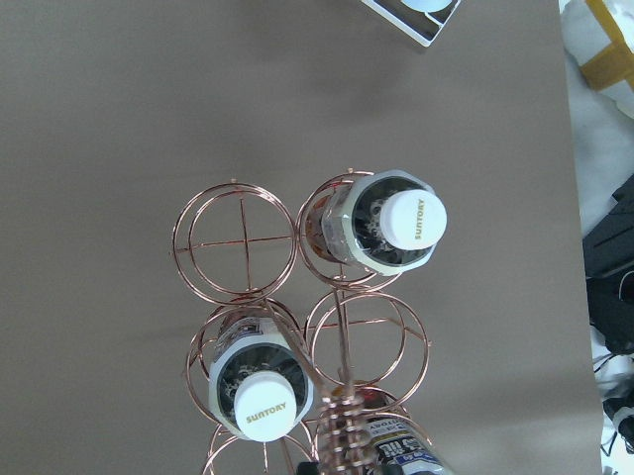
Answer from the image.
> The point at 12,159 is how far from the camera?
approx. 52.8 centimetres
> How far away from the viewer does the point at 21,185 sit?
approx. 52.9 centimetres
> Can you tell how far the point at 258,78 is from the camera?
approx. 54.6 centimetres
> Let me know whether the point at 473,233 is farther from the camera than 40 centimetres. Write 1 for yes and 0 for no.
1
